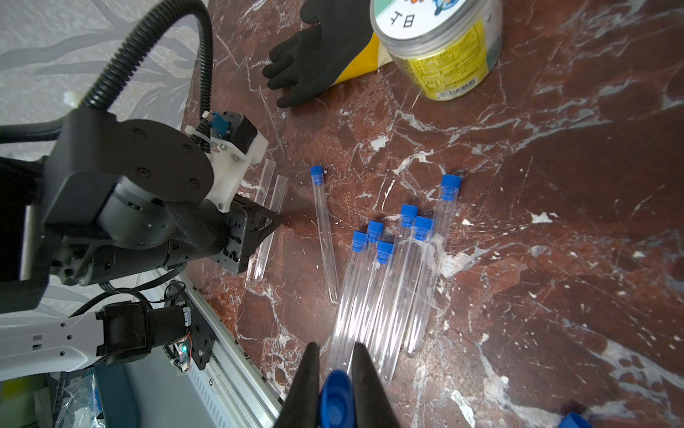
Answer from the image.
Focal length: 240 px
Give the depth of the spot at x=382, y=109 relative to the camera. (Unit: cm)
Approx. 26.8 cm.
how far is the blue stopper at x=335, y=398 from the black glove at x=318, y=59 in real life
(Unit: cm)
Approx. 33.5 cm.
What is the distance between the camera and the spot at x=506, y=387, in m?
Approx. 0.187 m.
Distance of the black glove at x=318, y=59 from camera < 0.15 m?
No.
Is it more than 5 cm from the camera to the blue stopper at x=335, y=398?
Yes.
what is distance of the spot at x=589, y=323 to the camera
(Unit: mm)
Approx. 164 mm.
